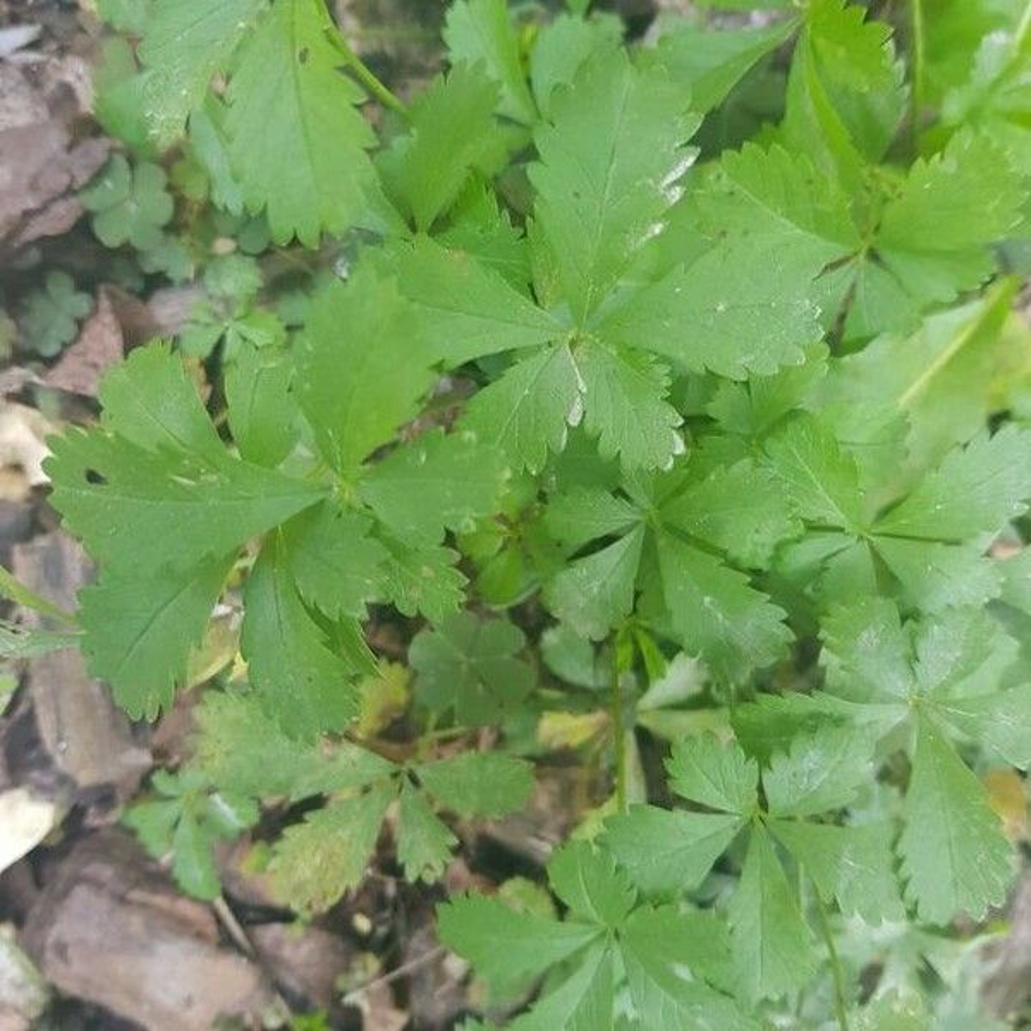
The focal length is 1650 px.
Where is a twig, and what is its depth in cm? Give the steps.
Pixel: (397, 971)
Opposite edges: (344, 999), (445, 949)
Size in the image = √((445 − 344)² + (999 − 949)²) = 113 px
True size ≈ 2.3 cm
Distance = focal length × true size ÷ size in the image = 1650 × 2.3 ÷ 113 = 33.6 cm
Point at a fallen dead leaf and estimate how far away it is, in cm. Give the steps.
Pixel: (90, 351)
Opposite edges: (69, 390), (114, 308)
Size in the image = √((114 − 69)² + (390 − 308)²) = 94 px
True size ≈ 1.9 cm
Distance = focal length × true size ÷ size in the image = 1650 × 1.9 ÷ 94 = 33.4 cm
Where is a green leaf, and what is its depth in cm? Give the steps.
Pixel: (164, 502)
Opposite edges: (54, 488), (315, 502)
Size in the image = √((315 − 54)² + (502 − 488)²) = 261 px
True size ≈ 4.1 cm
Distance = focal length × true size ÷ size in the image = 1650 × 4.1 ÷ 261 = 25.9 cm
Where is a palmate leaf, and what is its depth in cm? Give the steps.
Pixel: (933, 710)
Opposite edges: (885, 600), (975, 913)
Size in the image = √((975 − 885)² + (913 − 600)²) = 326 px
True size ≈ 5.7 cm
Distance = focal length × true size ÷ size in the image = 1650 × 5.7 ÷ 326 = 28.8 cm
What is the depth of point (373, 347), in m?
0.25
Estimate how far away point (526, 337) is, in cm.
27.3
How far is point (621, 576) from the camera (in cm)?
30.0
